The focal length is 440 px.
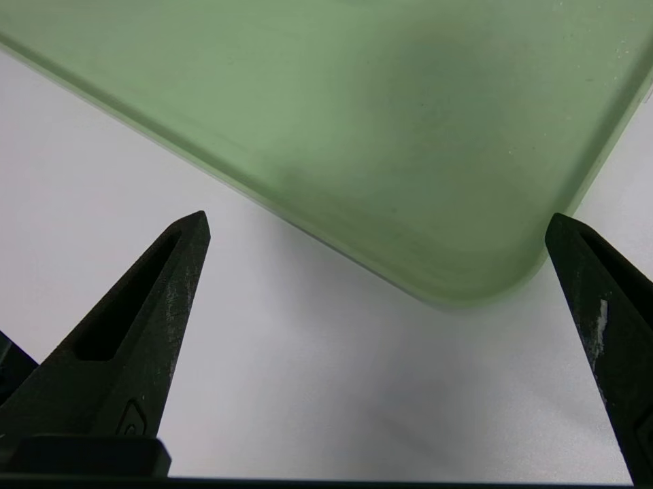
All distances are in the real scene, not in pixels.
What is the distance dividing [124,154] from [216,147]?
5.7 cm

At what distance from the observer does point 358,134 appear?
200 mm

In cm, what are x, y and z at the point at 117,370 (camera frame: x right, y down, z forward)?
(-3.3, 2.0, 7.0)

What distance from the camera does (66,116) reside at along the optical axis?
25.3 centimetres

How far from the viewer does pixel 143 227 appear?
0.23 m

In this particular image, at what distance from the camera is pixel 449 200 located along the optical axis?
18.6cm

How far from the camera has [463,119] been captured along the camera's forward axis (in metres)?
0.19

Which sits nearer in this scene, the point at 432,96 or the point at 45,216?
the point at 432,96

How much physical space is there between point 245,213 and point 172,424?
112mm

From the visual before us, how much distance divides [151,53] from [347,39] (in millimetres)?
108

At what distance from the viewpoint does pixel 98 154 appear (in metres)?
0.24

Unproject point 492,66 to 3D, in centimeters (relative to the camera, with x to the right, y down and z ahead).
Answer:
(7.0, -7.5, 18.5)

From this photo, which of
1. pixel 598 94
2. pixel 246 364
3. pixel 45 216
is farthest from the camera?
pixel 45 216

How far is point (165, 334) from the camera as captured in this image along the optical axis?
0.294 feet

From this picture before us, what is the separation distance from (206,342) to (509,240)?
14.8cm

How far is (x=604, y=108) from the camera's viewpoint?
0.17m

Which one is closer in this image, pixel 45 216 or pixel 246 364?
pixel 246 364

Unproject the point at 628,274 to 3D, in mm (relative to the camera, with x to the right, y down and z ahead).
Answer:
(62, 6, 88)

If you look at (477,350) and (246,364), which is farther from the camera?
(246,364)

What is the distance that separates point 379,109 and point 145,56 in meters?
0.13

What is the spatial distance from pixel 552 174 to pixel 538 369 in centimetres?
7.9

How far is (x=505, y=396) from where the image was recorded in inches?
6.95

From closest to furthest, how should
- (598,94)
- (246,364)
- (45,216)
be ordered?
(598,94)
(246,364)
(45,216)
